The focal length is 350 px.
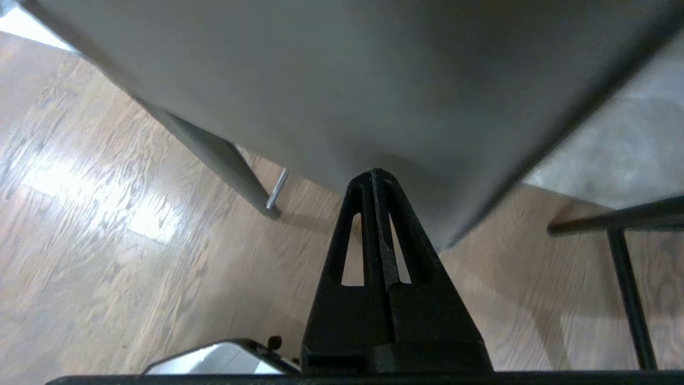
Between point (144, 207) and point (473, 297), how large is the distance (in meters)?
0.856

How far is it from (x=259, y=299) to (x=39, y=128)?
892mm

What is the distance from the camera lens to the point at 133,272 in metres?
0.873

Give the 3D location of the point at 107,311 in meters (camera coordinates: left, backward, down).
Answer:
(0.581, -0.851, 0.291)

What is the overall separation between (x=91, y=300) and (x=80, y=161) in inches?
15.99

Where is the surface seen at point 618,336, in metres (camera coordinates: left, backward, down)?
(-0.559, -0.695, 0.288)

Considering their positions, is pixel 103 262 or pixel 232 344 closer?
pixel 232 344

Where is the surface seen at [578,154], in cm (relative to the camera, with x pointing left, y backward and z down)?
(-56.0, -81.6, -9.4)

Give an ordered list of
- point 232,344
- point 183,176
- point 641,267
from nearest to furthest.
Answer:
point 232,344 < point 641,267 < point 183,176

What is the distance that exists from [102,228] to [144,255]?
6.17 inches

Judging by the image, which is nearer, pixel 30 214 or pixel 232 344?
pixel 232 344

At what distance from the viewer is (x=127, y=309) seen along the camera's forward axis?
2.772 feet

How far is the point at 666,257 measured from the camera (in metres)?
0.728

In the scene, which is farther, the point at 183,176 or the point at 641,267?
the point at 183,176

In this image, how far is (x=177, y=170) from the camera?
0.947 meters

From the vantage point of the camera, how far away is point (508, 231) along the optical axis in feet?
2.573

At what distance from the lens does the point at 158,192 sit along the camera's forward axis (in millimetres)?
935

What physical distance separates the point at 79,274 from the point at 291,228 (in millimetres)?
569

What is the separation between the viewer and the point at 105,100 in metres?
1.055

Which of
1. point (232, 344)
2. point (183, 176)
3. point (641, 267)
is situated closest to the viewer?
point (232, 344)

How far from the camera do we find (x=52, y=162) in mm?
1012

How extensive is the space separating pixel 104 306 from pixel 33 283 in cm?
22.4

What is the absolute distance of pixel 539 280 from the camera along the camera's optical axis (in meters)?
0.745
